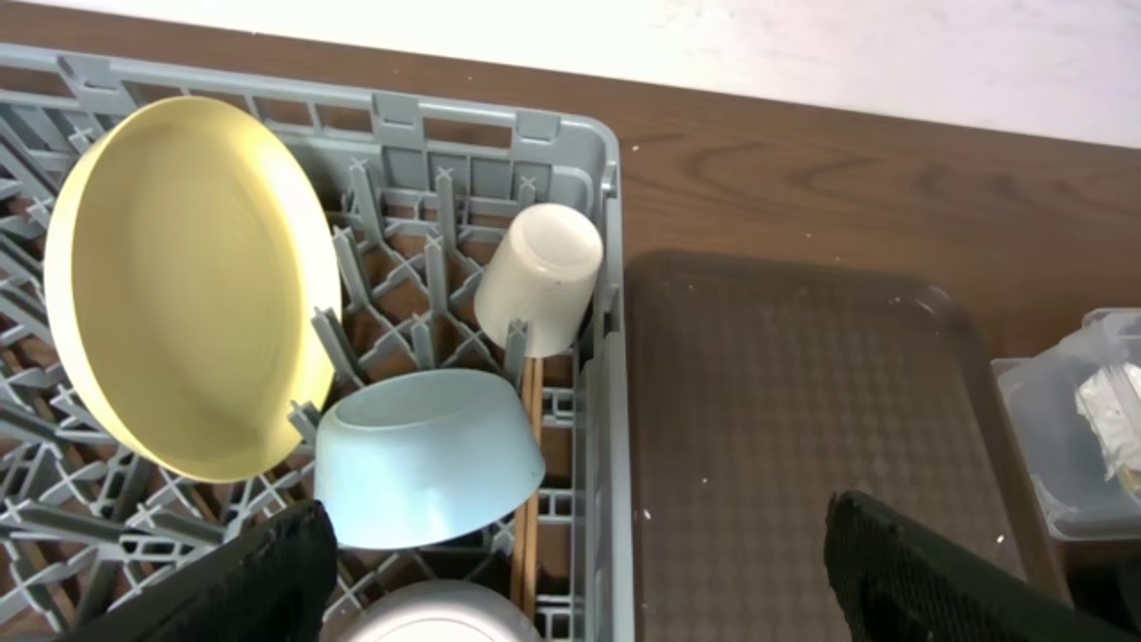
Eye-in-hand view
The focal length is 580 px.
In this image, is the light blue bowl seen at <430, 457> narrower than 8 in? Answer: yes
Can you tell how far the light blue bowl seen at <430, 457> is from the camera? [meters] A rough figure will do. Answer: 0.25 m
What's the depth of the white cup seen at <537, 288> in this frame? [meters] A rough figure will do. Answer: 0.33 m
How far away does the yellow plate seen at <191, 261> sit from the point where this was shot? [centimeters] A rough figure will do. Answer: 28 cm
